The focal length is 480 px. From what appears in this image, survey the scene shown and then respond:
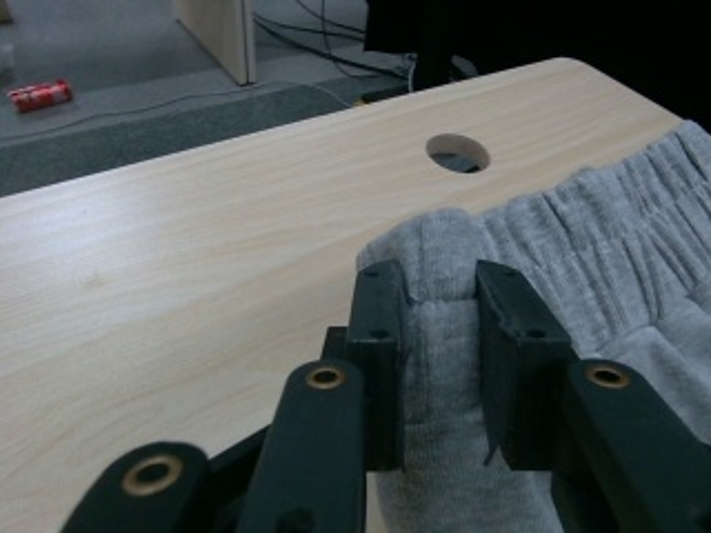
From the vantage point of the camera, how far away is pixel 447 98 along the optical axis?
415 millimetres

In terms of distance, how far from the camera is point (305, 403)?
0.225 ft

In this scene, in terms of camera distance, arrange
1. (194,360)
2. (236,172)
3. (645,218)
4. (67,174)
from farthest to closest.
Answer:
(67,174) > (236,172) > (194,360) > (645,218)

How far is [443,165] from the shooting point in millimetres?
387

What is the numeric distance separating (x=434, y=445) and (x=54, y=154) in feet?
4.81

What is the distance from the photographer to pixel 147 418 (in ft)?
0.68

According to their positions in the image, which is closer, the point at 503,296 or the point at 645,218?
the point at 503,296

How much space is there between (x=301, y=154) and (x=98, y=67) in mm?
1586

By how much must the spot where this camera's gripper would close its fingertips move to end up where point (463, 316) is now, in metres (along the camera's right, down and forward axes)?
(0.007, 0.005, 0.007)

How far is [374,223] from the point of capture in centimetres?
30.0

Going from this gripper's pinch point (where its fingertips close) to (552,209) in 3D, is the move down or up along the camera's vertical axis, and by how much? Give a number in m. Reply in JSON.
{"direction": "up", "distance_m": 0.027}

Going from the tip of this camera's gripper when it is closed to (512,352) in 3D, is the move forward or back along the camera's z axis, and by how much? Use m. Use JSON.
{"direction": "back", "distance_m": 0.032}

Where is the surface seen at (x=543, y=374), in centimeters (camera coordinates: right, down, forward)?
(3.1, 1.8, 7.7)

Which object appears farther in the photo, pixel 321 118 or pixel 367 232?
pixel 321 118

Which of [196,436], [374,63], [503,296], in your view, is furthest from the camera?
[374,63]

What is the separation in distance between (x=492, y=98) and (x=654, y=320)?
12.75 inches

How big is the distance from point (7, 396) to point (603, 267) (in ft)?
0.78

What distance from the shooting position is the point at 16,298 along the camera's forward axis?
242 mm

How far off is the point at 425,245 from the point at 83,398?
0.541 feet

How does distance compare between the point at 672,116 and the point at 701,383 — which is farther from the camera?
the point at 672,116

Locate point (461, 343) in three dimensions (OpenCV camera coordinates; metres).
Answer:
(0.026, 0.019, 0.116)

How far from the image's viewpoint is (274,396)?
0.22 metres

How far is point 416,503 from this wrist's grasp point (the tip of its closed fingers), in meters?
0.05

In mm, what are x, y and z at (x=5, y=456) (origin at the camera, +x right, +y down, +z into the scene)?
(-133, 72, 195)

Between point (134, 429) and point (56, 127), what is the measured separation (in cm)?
144.5

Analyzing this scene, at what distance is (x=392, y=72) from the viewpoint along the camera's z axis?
5.733 feet

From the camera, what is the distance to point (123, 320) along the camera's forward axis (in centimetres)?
23.8
